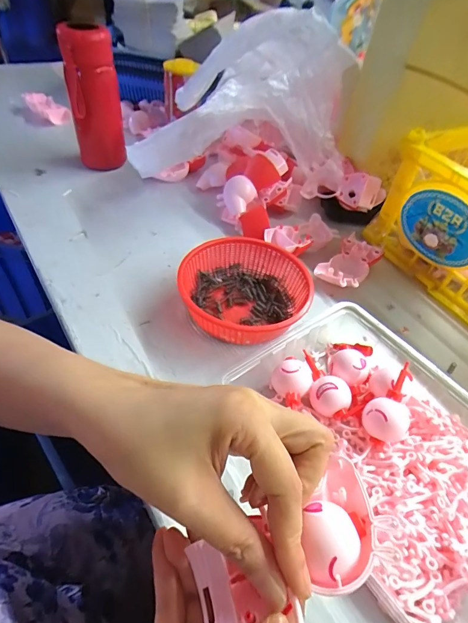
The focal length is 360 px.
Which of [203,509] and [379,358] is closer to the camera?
[203,509]

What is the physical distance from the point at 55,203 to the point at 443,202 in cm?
49.9

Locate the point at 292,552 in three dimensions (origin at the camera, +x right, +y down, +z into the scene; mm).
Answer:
(26, 105, 158)

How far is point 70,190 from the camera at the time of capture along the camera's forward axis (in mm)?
542

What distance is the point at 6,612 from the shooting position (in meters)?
0.30

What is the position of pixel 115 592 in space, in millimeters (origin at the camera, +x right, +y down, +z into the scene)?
(-145, 344, 444)

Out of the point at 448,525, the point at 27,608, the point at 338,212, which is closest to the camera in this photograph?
the point at 448,525

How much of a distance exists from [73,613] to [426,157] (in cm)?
60.4

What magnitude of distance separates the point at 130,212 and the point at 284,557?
46.1 cm

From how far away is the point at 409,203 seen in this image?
0.44 meters

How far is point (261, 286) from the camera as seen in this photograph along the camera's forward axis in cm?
41.4

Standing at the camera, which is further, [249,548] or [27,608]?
[27,608]

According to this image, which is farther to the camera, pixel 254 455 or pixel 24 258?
pixel 24 258

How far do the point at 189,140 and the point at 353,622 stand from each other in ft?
1.62

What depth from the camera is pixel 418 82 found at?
437 mm

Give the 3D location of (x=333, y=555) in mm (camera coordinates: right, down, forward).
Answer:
(46, 113, 167)

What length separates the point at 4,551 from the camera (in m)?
0.40

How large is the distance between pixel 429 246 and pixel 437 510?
302 mm

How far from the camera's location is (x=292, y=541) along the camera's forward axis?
6.25 inches

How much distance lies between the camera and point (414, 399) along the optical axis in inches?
12.41

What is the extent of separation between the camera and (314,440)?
0.614 feet

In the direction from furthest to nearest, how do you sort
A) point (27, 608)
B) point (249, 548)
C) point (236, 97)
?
point (236, 97) → point (27, 608) → point (249, 548)

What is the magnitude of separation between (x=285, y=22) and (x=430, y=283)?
36.1 cm
